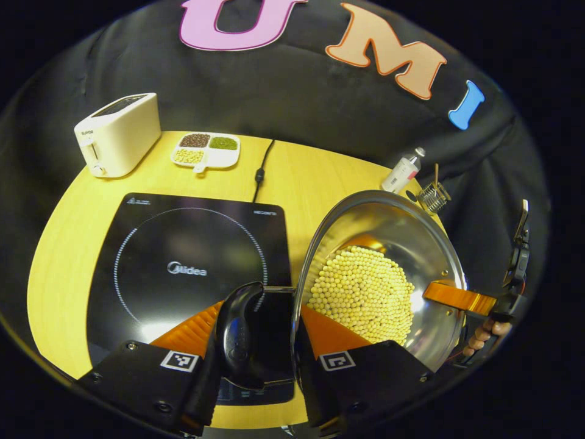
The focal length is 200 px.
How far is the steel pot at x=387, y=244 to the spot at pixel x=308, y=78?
43.3 cm
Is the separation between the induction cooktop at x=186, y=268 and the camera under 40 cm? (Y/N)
Y
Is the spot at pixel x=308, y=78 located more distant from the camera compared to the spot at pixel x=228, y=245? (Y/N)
Y
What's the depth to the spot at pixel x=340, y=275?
Approximately 20.1 cm.
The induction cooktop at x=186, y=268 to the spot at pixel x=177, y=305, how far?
Straight line: 5.4 cm.
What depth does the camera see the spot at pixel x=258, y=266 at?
It's roughly 23.5 cm from the lens.
